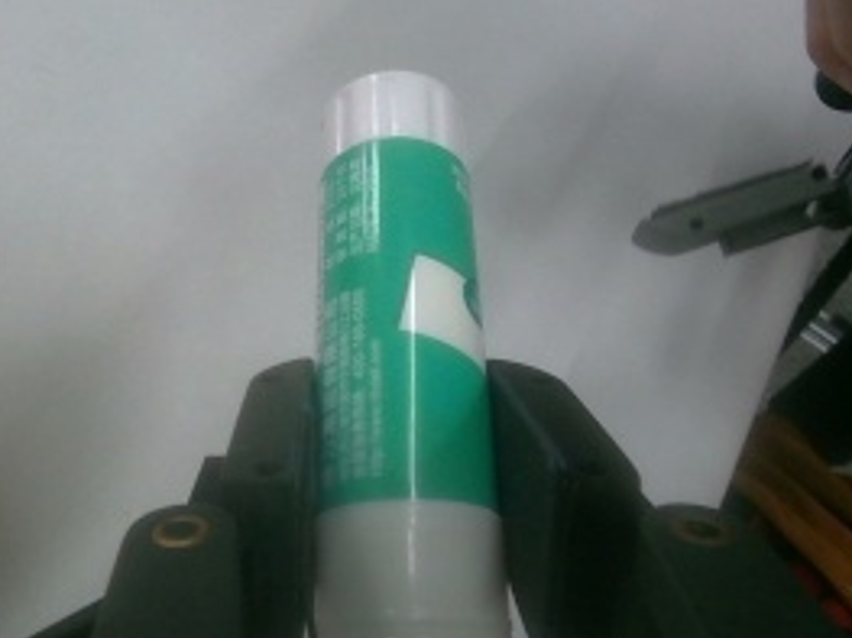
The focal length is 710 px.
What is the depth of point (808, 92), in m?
0.320
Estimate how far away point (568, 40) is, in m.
0.289
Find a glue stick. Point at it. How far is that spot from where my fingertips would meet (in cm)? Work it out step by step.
Where the fingertips would meet: at (394, 422), depth ≈ 11.4 cm
Glue stick: at (413, 623), depth ≈ 7.2 cm
Forward = object depth - fingertip depth = 7.2 - 11.4 = -4.2 cm
Right of the fingertips ≈ -0.2 cm
Down from the fingertips ≈ 1.8 cm
Distance = sqrt(forward^2 + right^2 + down^2) = sqrt((-4.2)^2 + (-0.2)^2 + 1.8^2) = 4.6 cm
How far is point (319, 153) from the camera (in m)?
0.230
